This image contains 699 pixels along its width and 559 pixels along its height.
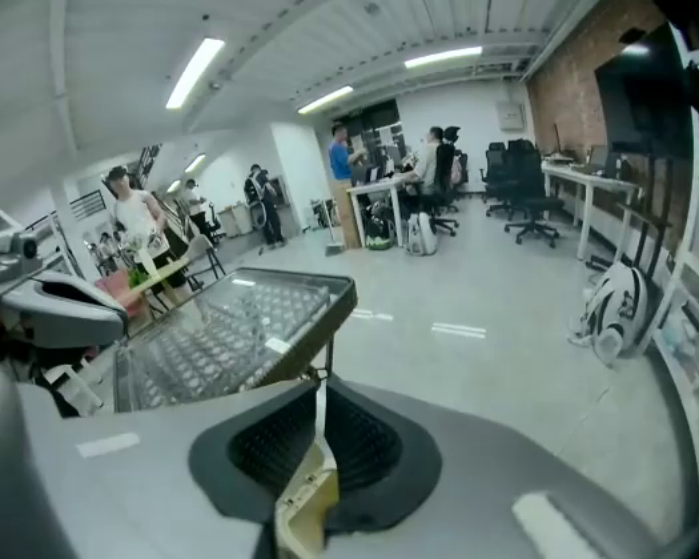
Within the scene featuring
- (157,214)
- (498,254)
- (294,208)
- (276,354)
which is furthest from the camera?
(294,208)

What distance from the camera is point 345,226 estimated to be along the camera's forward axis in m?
2.491

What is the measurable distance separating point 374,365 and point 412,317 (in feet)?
1.437

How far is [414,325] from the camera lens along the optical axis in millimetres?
1229

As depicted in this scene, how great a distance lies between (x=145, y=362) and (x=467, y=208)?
14.112ft

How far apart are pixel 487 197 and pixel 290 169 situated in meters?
4.042

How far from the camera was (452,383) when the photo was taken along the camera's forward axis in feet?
2.747

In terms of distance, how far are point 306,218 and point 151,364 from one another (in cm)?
407.2

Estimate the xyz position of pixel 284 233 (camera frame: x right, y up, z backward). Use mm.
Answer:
(-1384, 996, -4086)

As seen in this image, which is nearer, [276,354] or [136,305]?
[276,354]

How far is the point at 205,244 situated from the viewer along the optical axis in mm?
2032

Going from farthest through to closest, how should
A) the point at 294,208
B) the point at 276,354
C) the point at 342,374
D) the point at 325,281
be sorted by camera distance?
the point at 294,208, the point at 342,374, the point at 325,281, the point at 276,354

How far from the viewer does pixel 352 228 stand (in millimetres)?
2461

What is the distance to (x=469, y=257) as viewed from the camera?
1819 mm

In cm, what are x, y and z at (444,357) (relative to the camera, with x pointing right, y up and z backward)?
(49.9, -40.1, -97.7)

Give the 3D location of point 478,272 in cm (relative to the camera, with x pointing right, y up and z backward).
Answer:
(109.6, 6.3, -158.3)

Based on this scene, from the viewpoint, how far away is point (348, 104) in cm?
381.5

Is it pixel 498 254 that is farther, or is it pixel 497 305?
pixel 498 254

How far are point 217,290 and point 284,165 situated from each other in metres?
3.693

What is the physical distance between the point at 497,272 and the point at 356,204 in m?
1.631

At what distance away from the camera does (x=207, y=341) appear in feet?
1.315

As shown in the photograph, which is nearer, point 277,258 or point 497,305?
point 497,305

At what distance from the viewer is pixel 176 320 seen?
1.712 feet
